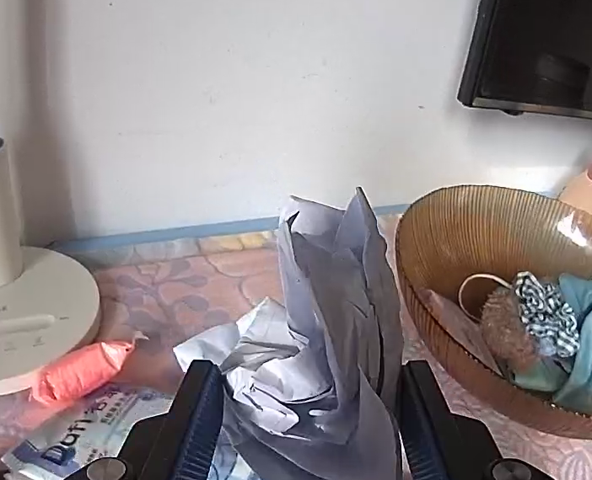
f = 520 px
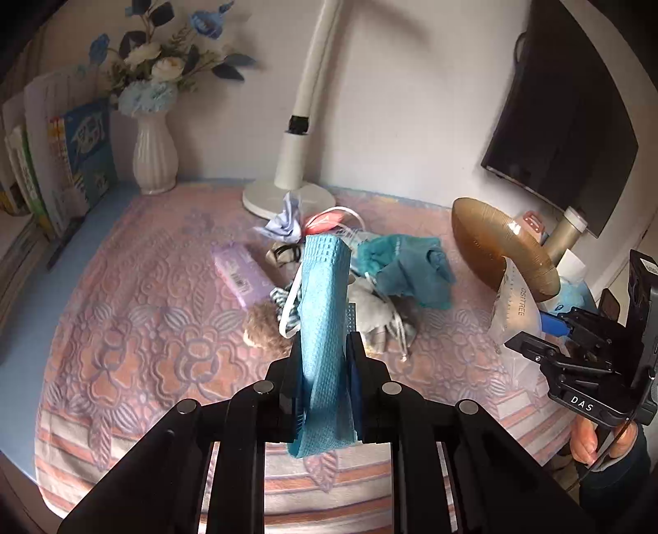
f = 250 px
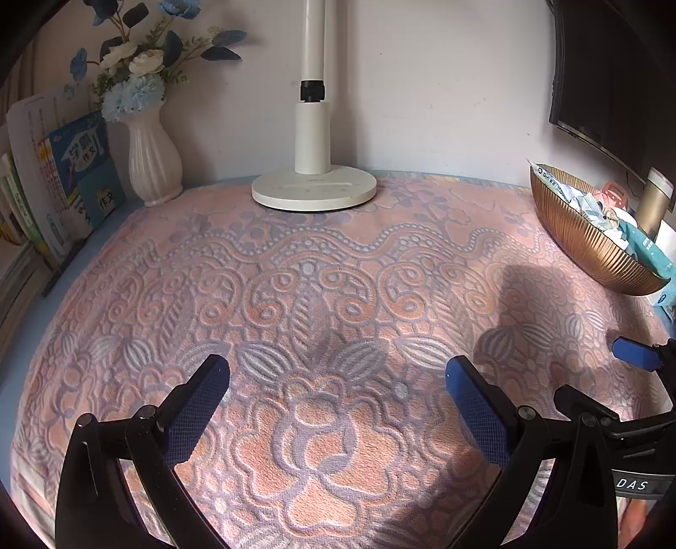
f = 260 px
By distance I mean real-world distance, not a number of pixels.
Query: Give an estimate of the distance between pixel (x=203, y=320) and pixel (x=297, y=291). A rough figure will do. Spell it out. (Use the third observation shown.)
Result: Seven centimetres.
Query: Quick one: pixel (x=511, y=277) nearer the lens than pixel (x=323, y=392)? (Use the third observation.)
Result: Nope.
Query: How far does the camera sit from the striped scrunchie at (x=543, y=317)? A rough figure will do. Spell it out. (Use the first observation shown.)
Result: Thirty-two centimetres.
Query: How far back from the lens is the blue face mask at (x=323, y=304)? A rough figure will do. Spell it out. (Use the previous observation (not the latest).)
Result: Ten centimetres.
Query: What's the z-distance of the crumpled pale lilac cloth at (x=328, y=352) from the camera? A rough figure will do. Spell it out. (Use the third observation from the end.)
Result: Ten centimetres.
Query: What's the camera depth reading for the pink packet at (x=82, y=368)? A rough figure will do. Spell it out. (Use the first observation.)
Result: Twenty-five centimetres.
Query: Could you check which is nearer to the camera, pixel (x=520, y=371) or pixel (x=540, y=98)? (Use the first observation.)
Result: Pixel (x=520, y=371).
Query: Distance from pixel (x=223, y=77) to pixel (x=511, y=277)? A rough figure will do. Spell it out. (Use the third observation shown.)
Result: Forty-five centimetres.
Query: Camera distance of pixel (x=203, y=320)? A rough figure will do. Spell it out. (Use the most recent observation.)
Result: Sixteen centimetres.
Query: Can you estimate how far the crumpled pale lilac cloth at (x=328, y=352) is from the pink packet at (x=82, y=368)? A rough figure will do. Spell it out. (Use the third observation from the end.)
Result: Twenty centimetres.
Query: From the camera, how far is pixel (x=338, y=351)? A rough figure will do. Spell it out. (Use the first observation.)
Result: Ten centimetres.
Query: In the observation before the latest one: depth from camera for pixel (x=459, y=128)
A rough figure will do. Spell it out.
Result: Forty-three centimetres.
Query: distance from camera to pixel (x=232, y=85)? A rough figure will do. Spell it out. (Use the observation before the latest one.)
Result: Thirty-three centimetres.
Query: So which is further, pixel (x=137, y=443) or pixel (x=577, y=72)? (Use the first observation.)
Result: Pixel (x=577, y=72).
